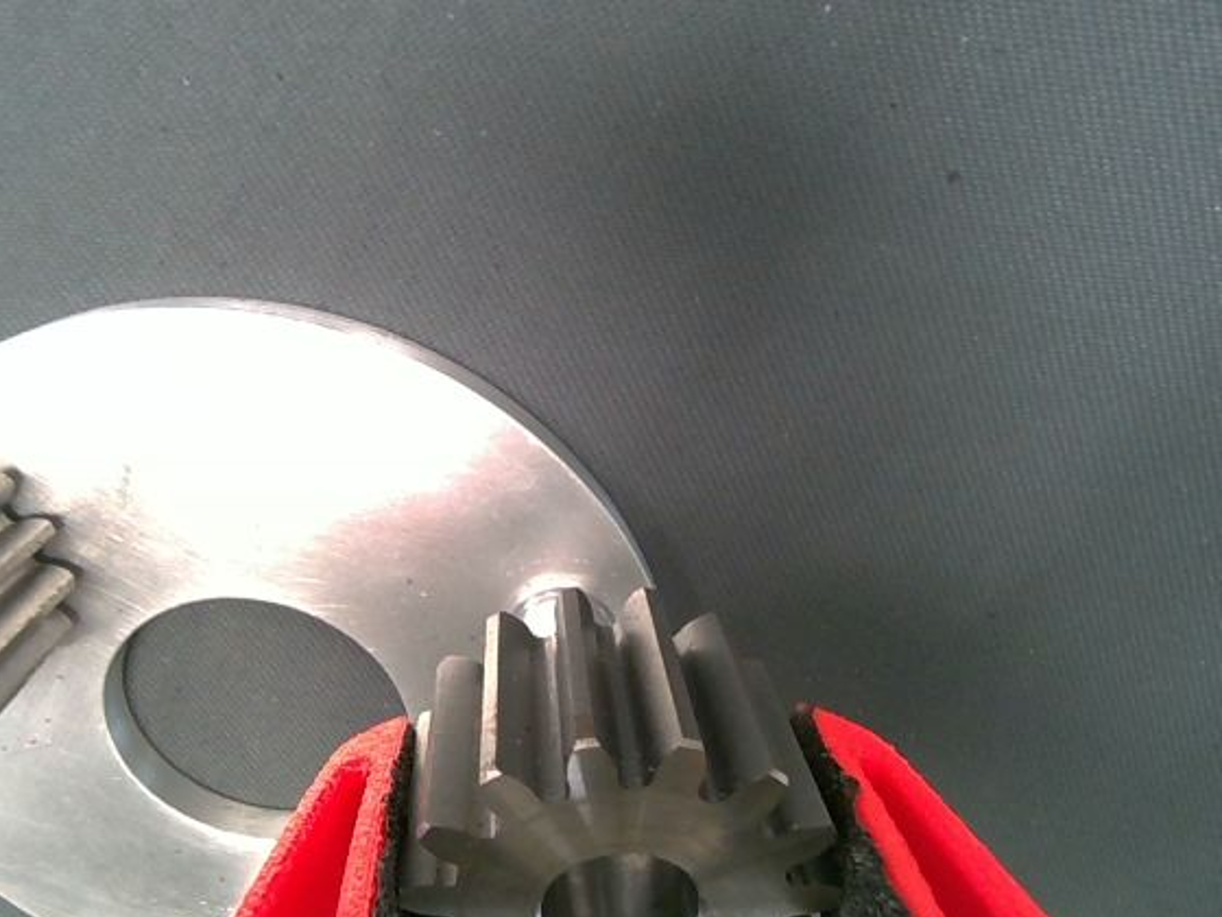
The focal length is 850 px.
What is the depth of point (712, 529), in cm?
12.7
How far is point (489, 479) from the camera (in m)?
0.116
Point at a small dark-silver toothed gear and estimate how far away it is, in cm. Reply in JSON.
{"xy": [598, 841], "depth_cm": 7.5}
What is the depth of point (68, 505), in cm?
11.8
